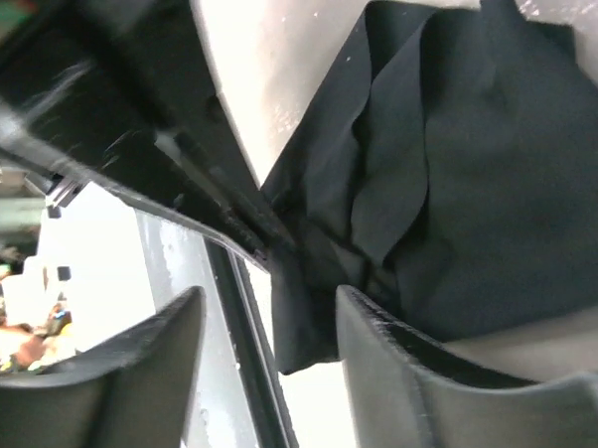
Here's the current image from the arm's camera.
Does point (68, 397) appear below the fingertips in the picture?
Yes.

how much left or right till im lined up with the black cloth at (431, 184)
0.051m to the right.

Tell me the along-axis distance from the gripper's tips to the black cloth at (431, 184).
0.011m.

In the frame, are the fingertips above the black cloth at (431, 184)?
No.

